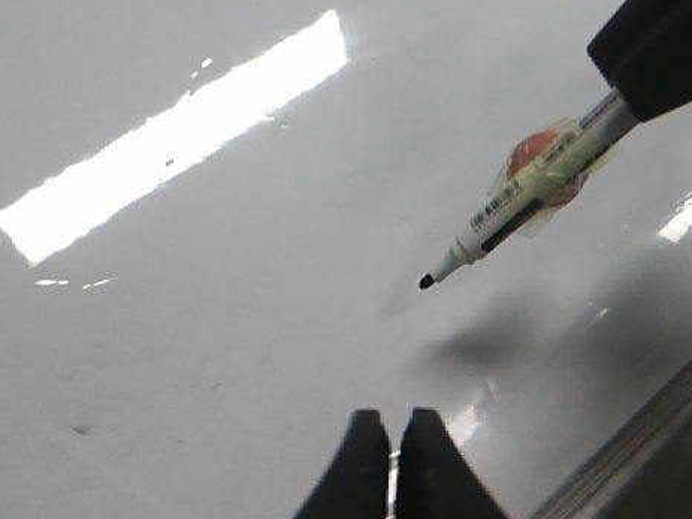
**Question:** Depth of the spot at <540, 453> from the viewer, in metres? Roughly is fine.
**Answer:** about 0.30 metres

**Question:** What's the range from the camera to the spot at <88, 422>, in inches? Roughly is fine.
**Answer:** about 11 inches

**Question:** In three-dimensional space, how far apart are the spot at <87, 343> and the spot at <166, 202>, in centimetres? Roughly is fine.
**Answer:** about 6 centimetres

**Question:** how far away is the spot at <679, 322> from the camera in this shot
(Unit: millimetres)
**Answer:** about 338 millimetres

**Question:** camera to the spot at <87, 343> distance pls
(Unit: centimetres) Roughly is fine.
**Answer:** about 29 centimetres

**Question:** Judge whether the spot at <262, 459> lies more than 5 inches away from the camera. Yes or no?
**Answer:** yes

